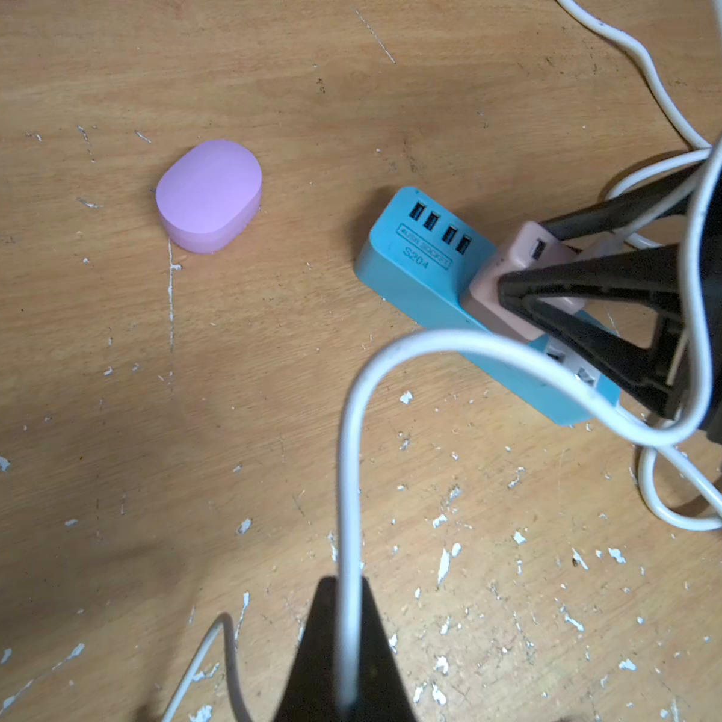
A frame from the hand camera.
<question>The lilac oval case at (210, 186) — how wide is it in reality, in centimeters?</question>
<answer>5.9 centimeters</answer>
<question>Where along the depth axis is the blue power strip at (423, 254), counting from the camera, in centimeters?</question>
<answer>21.4 centimeters</answer>
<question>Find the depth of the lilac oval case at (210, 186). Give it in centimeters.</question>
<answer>20.6 centimeters</answer>
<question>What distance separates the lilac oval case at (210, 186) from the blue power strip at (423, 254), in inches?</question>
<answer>4.5 inches</answer>
